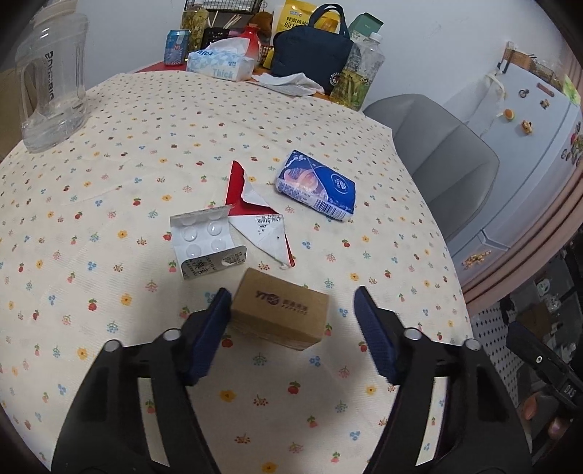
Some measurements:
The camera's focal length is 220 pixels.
Input: I need to know if the empty blister pack at column 208, row 241 is closer than 10 cm to the camera.
[a] Yes
[b] No
Output: b
Input: What's the range from the camera to the small brown cardboard box at column 281, row 314?
[a] 5.1 cm
[b] 2.6 cm
[c] 19.8 cm
[d] 10.1 cm
Output: d
Input: Please estimate how far the surface at column 270, row 172 lies from the blue tissue pack at column 317, row 190.
[a] 10.4 cm
[b] 5.6 cm
[c] 36.4 cm
[d] 19.5 cm
Output: b
Input: How much distance lies between the small brown cardboard box at column 281, row 314 and the flowered tablecloth at column 146, row 146, point to point?
[a] 21.7 cm
[b] 95.8 cm
[c] 45.6 cm
Output: a
Input: is the blue tissue pack at column 317, row 190 further away than 39 cm from cam
[a] No
[b] Yes
Output: a
Input: Which of the tissue box at column 222, row 62 and the flowered tablecloth at column 146, row 146 is at the greater distance from the camera?
[a] the tissue box
[b] the flowered tablecloth
Output: a
Input: How far does the camera sit from the surface at column 270, row 172?
[a] 13.4 cm
[b] 57.5 cm
[c] 35.4 cm
[d] 21.7 cm
Output: d
